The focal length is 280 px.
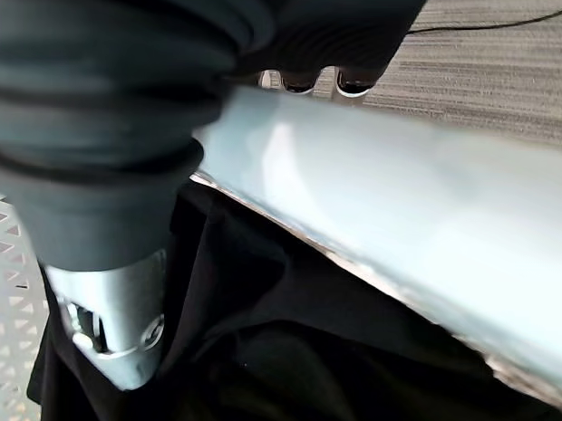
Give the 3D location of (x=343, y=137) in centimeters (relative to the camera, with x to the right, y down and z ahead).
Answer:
(1.7, -2.0, 8.0)

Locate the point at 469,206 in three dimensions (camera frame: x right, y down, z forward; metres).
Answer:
(0.042, -0.001, 0.066)

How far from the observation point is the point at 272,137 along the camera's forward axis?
0.089 meters

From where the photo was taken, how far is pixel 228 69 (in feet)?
0.217

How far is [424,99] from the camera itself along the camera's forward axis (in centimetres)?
61.2

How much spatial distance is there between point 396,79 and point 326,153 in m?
0.677

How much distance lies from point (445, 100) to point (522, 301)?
25.34 inches

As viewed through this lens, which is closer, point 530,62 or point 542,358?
point 542,358

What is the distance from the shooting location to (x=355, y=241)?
0.269ft

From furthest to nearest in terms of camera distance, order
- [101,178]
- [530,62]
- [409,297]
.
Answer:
[530,62] > [409,297] > [101,178]

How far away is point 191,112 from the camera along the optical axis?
2.71 inches

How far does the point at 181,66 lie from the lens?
0.063 m

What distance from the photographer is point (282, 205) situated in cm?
9.3

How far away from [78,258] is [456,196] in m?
0.094

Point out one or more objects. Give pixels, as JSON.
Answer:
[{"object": "black cloth", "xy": [284, 353]}]

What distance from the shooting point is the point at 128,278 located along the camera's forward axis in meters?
0.080

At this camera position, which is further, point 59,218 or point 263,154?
point 263,154

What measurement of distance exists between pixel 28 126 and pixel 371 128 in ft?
0.251
